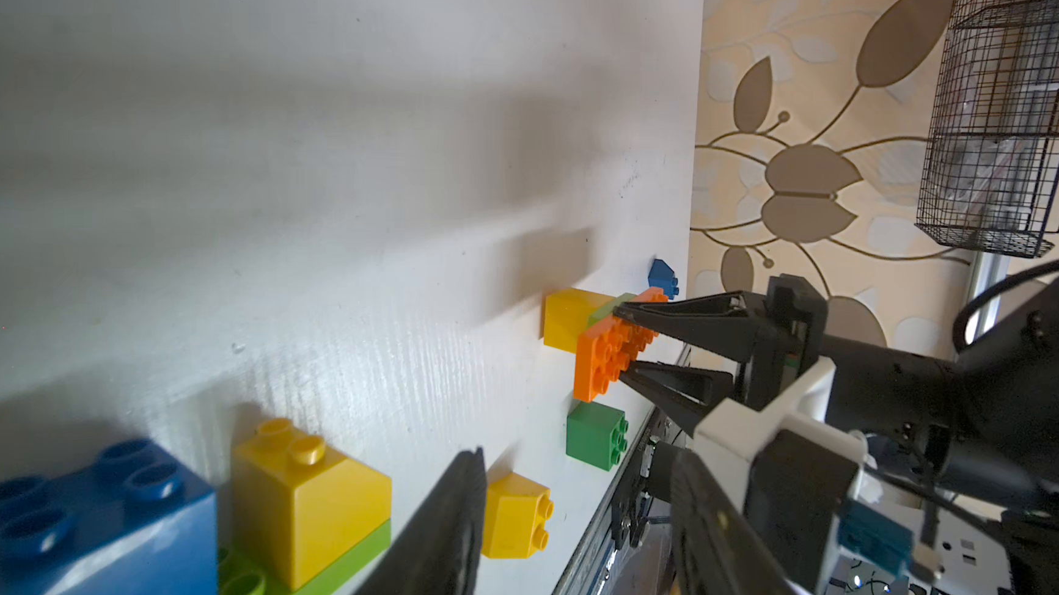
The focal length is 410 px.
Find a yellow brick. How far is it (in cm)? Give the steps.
Location: (305, 503)
Opposite edges: (236, 447), (353, 546)
Size in the image = sqrt((353 - 236)**2 + (546 - 447)**2) = 153 px
Physical size ~ 4.3 cm
Distance = focal length * physical size / size in the image = 410 * 4.3 / 153 = 11.5 cm
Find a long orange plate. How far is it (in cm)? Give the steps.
Location: (603, 357)
Opposite edges: (574, 384), (630, 323)
Size in the image = sqrt((630 - 574)**2 + (384 - 323)**2) = 83 px
Physical size ~ 4.8 cm
Distance = focal length * physical size / size in the image = 410 * 4.8 / 83 = 23.7 cm
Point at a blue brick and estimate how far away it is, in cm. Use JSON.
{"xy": [102, 523], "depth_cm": 7.9}
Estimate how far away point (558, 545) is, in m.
0.337
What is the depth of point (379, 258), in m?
0.157
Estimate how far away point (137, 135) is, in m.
0.096
